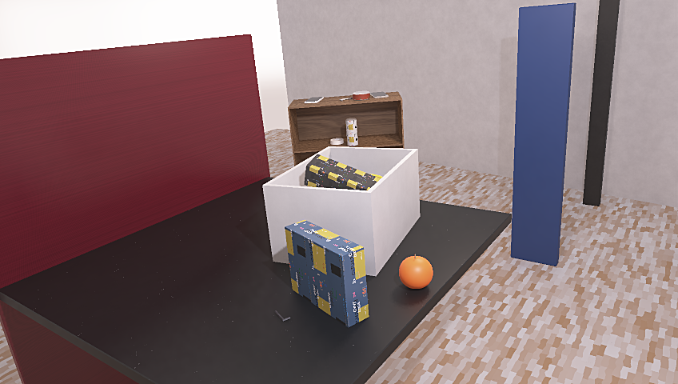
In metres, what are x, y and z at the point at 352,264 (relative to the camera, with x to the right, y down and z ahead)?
(0.027, 0.146, 1.008)

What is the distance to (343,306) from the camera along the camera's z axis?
1.033 m

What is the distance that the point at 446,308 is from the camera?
2.617m

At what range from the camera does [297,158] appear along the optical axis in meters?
2.576

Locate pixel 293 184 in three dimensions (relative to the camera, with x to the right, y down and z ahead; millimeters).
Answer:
(-130, -21, 1409)

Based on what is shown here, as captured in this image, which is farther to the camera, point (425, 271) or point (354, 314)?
point (425, 271)

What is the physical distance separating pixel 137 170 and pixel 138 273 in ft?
1.347

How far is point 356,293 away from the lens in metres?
1.033

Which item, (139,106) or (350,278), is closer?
(350,278)

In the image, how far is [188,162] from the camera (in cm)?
178.6

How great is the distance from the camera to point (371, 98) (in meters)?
2.456

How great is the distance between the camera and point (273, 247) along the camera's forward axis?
4.415ft

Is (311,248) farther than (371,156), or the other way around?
(371,156)

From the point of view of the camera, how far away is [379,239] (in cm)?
124.2

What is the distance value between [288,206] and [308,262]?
21.9cm

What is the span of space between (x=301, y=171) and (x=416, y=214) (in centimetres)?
38.6

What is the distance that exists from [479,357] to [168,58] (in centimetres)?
177.9

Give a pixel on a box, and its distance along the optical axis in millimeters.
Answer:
(328, 271), 1046 millimeters
